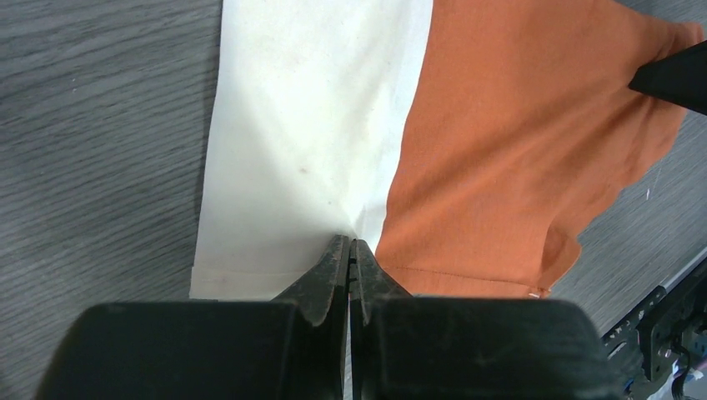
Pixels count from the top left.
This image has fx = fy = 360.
Prompt: Camera distance of the surface at [278, 117]?
Response: 130 mm

Prompt: Please give distance of the surface at [394, 162] from the surface at [278, 117].
Response: 53 mm

Prompt: For this image, determine the depth of the surface at [518, 177].
Response: 192 mm

Prompt: What's the distance to the surface at [654, 84] from the camera position?
Response: 206 mm

Prompt: Along the viewing direction, how far away is the surface at [86, 117]?
Response: 105 mm

